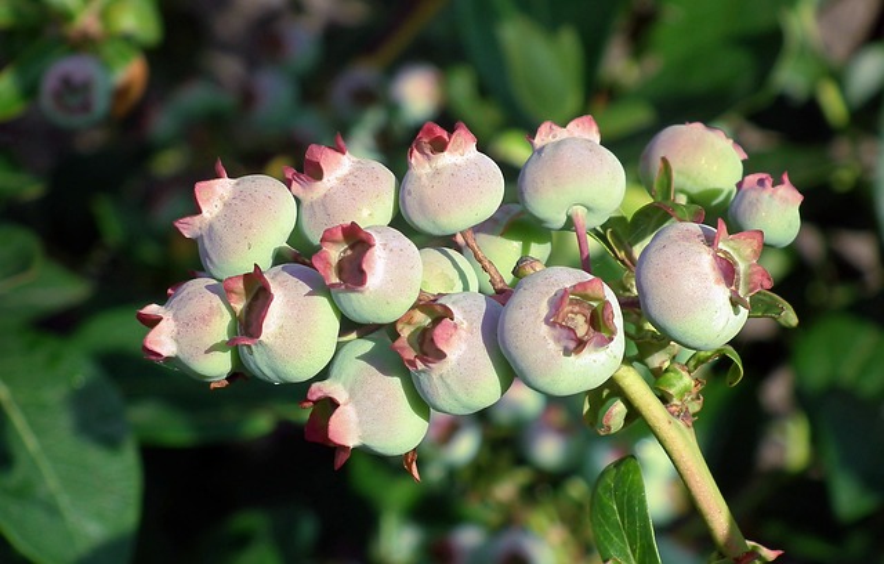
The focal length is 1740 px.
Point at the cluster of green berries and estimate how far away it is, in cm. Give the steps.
Location: (464, 282)
Edges: (144, 321), (796, 227)
Size in the image = sqrt((796 - 144)**2 + (321 - 227)**2) = 659 px
Real size ~ 6.4 cm
Distance from the camera = focal length * real size / size in the image = 1740 * 6.4 / 659 = 16.9 cm
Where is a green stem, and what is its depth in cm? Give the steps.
Location: (685, 463)
Edges: (626, 367), (743, 557)
Size in the image = sqrt((743 - 626)**2 + (557 - 367)**2) = 223 px
Real size ~ 2.2 cm
Distance from the camera = focal length * real size / size in the image = 1740 * 2.2 / 223 = 17.2 cm
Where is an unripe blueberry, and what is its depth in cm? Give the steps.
Location: (699, 282)
Edges: (648, 320), (761, 237)
Size in the image = sqrt((761 - 648)**2 + (320 - 237)**2) = 140 px
Real size ~ 1.3 cm
Distance from the camera = focal length * real size / size in the image = 1740 * 1.3 / 140 = 16.2 cm
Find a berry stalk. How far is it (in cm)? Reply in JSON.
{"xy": [485, 261], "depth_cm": 17.5}
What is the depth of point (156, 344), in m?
0.168
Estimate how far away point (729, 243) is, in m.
0.165
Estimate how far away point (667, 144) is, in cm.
18.6
